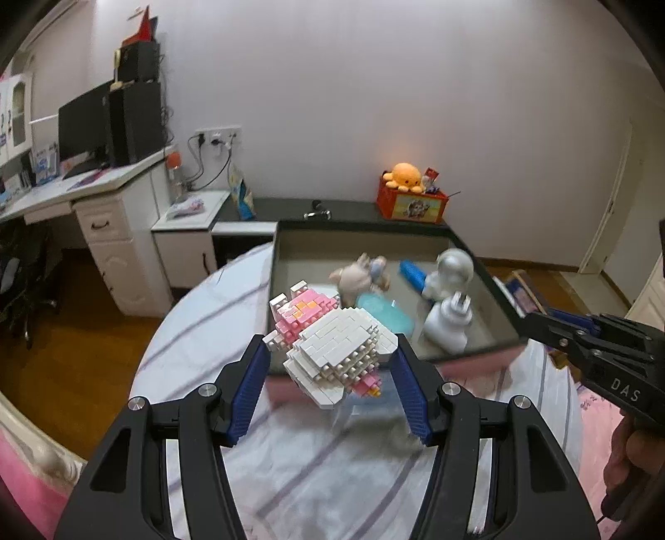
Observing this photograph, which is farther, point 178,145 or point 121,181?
point 178,145

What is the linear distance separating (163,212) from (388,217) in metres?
1.097

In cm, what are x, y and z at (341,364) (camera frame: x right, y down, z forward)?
(0.5, 3.3, 8.9)

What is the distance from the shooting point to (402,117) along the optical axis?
1.075 metres

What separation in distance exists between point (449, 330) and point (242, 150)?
123.3 centimetres

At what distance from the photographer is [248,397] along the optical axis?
0.267ft

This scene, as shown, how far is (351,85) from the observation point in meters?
0.962

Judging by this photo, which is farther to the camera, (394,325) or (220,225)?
(220,225)

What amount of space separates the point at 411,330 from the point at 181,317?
255mm

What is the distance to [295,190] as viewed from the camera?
4.221ft

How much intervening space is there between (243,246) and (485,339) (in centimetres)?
98.2

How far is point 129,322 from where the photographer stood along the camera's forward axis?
39.88 inches

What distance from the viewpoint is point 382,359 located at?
0.325 ft

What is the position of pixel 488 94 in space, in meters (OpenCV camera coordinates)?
(0.907, -0.999, 0.951)

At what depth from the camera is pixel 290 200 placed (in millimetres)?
1282

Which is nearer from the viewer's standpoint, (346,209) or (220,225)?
(220,225)

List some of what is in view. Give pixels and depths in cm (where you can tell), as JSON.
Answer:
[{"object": "teal case", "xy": [385, 318]}, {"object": "silver-headed figurine", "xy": [453, 270], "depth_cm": 27.1}, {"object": "white plug", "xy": [449, 322], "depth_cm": 24.1}, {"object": "pig figurine", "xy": [358, 278], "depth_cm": 28.6}]

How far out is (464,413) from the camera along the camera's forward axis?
0.198ft
